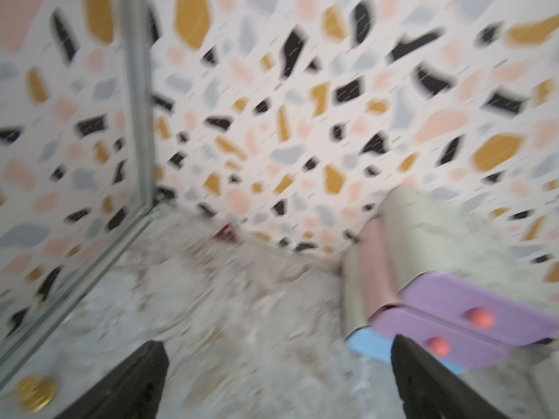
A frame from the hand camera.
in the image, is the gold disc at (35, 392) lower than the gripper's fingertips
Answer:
Yes.
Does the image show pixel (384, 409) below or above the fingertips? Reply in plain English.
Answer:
Pixel (384, 409) appears below the fingertips in the image.
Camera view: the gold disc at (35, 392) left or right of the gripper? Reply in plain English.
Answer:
To line up with the gold disc at (35, 392), the gripper must shift left.
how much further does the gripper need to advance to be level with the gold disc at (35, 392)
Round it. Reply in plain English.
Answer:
The fingertips would draw even with the gold disc at (35, 392) after a forward move of 0.09 m.
